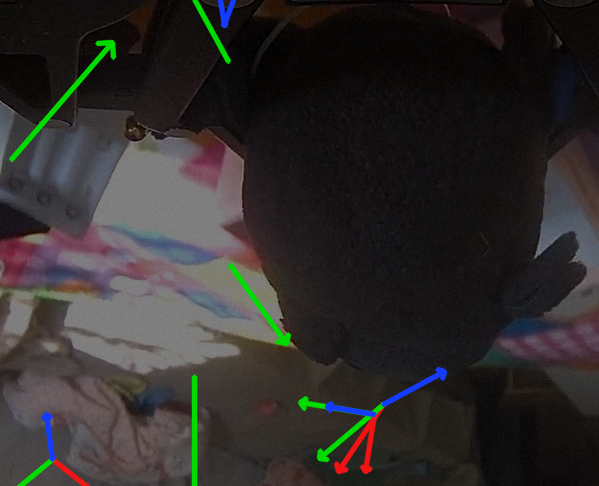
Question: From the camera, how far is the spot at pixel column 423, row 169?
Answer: The spot at pixel column 423, row 169 sits about 0.091 meters away.

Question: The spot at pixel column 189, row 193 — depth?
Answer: Close to 0.435 meters.

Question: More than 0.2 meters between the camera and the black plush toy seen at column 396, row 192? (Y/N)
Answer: N.

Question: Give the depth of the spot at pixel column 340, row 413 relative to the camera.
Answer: I'd estimate 1.347 meters.

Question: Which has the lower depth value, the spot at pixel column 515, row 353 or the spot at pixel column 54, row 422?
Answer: I'd say the spot at pixel column 515, row 353.

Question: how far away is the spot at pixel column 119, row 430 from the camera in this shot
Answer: 1.160 meters or so.

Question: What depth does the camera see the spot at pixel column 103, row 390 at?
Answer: The depth is 1.130 meters.

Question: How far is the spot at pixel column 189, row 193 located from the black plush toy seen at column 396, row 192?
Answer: ~0.358 meters

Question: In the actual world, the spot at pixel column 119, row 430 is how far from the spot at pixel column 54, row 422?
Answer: ~0.147 meters

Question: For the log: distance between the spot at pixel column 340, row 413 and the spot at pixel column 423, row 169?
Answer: 1.326 meters or so.

